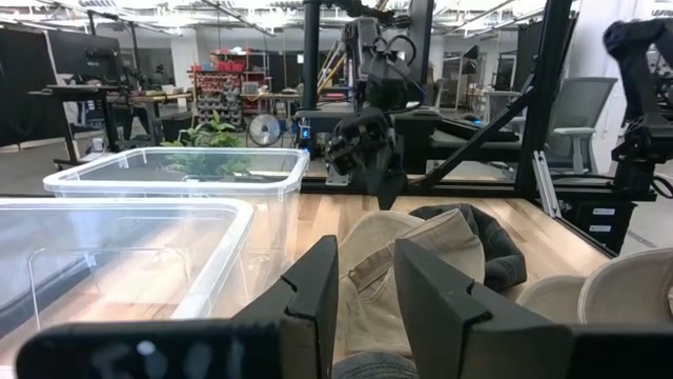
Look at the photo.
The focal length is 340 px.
If you measured from the camera, would the spot at pixel (430, 325) or the spot at pixel (419, 138) be closer?
Answer: the spot at pixel (430, 325)
Depth of the spot at pixel (62, 180) from the viewer?
Answer: 34.4 cm
Which is closer to the camera if you compare the spot at pixel (385, 191) and the spot at pixel (521, 355)?
Answer: the spot at pixel (521, 355)
Distance of the spot at pixel (179, 341) from the lens?
Answer: 3.6 cm
Please report the distance between the lens and the spot at pixel (420, 197).
Answer: 72.2 cm
What is the true 3D distance from the spot at pixel (420, 197) to the spot at pixel (179, 341)?
Answer: 71.1 cm
